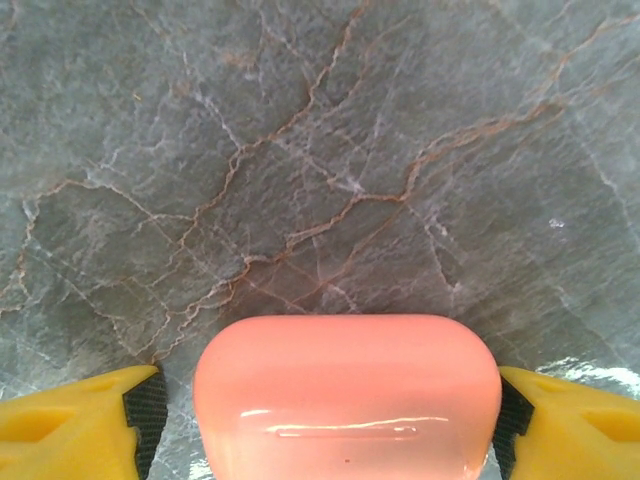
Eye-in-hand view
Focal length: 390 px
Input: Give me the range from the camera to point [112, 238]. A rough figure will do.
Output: The camera is 8 centimeters from point [112, 238].
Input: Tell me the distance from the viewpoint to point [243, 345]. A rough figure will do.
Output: 7 centimeters from the camera.
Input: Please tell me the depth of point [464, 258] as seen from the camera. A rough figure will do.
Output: Its depth is about 8 centimeters.
